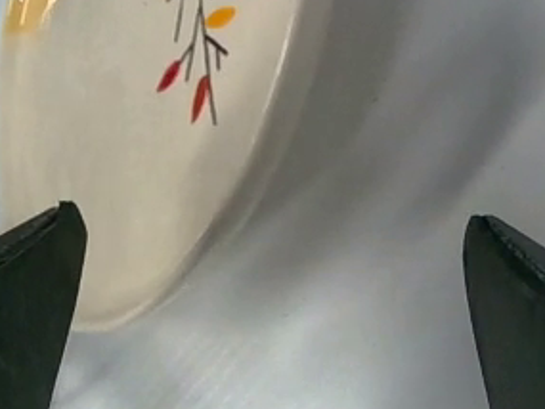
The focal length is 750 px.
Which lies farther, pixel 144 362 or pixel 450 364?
pixel 144 362

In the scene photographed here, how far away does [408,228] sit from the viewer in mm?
260

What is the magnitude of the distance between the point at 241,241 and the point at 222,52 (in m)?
0.105

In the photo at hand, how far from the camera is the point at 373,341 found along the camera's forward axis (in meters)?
0.254

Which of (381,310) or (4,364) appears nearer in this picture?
(4,364)

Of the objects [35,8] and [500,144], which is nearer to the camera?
[500,144]

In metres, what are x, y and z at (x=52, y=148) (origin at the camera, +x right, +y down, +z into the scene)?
(-0.075, -0.020, 0.259)

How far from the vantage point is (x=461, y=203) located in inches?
10.06

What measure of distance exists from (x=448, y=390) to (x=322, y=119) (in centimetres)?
10.6

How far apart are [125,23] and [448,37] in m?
0.119

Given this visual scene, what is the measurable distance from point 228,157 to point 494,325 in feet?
0.249

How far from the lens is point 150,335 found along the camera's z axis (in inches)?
11.11

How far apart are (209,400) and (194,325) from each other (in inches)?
1.05

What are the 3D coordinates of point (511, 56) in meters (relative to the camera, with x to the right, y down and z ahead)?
(0.086, -0.053, 0.263)

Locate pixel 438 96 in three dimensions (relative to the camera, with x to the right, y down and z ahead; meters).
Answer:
(0.061, -0.039, 0.268)

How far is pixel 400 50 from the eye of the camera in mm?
278

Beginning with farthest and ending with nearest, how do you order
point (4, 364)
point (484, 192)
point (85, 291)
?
point (484, 192)
point (85, 291)
point (4, 364)

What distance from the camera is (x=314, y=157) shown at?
279 mm

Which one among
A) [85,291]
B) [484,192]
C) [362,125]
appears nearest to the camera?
[85,291]

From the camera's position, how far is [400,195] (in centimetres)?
26.4

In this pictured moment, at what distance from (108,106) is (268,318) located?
0.093 metres

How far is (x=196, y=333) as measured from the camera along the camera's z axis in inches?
10.87

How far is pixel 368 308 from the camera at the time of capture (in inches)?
10.13
